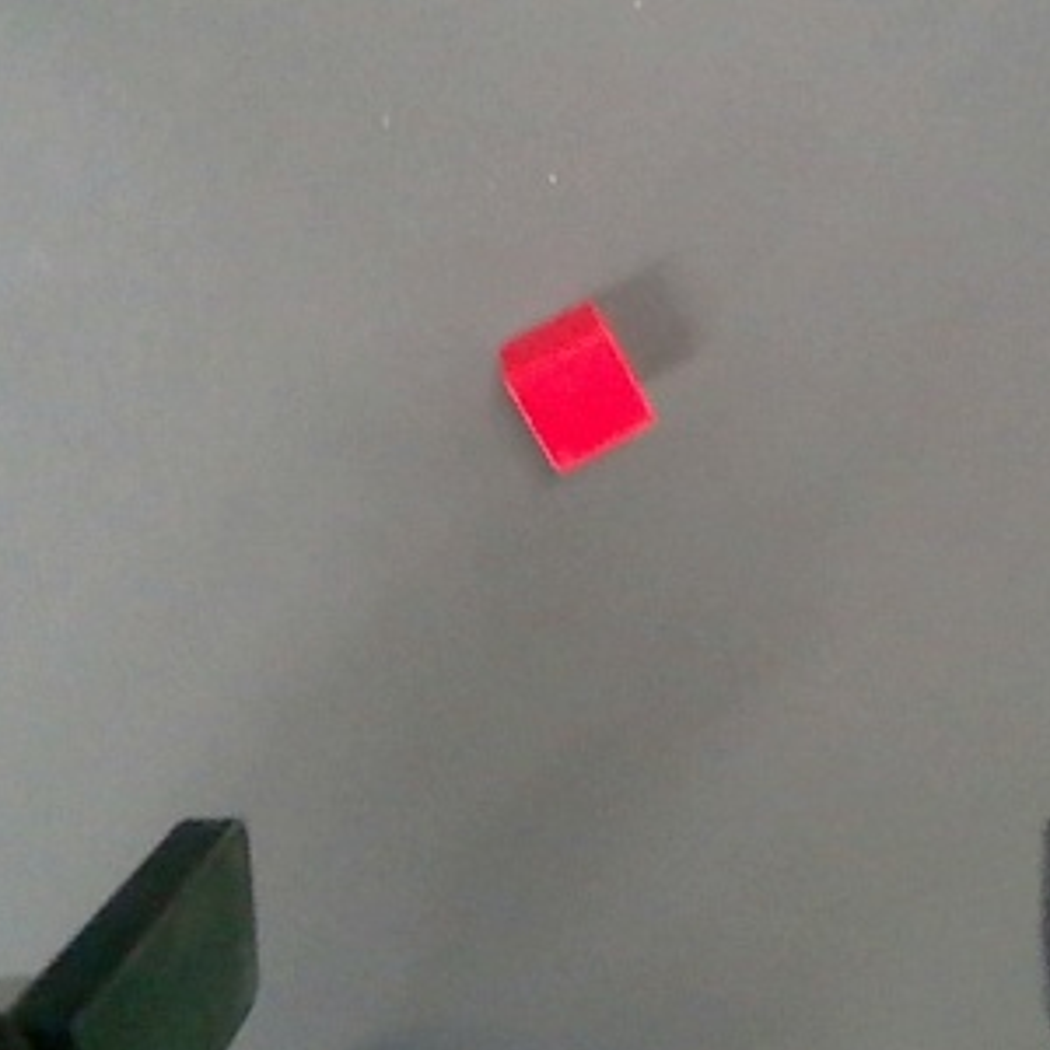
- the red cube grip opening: 3.6cm
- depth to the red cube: 42.3cm
